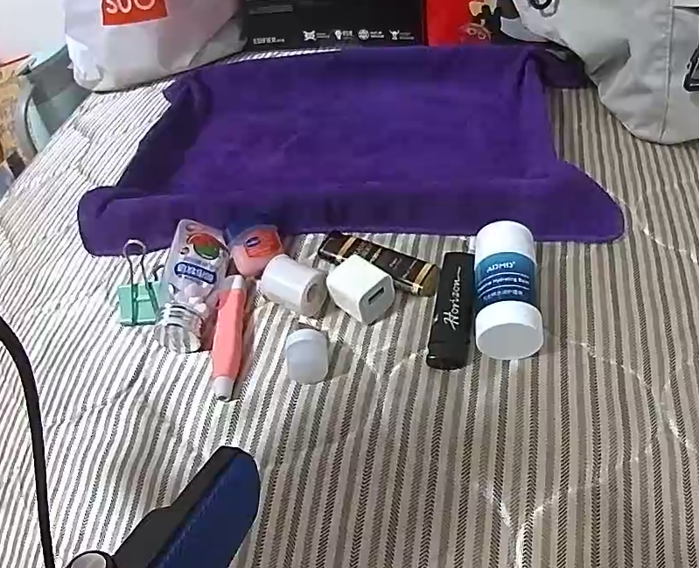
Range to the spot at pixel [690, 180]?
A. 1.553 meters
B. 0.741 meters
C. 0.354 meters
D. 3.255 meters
C
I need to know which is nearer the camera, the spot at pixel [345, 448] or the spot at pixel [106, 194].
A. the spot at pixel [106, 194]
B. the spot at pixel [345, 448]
B
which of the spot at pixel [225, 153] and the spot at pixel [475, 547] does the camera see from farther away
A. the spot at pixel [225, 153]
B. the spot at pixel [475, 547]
A
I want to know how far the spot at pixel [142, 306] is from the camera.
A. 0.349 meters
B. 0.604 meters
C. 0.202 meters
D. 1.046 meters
A
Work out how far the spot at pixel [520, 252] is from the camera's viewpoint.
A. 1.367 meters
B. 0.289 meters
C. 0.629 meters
B
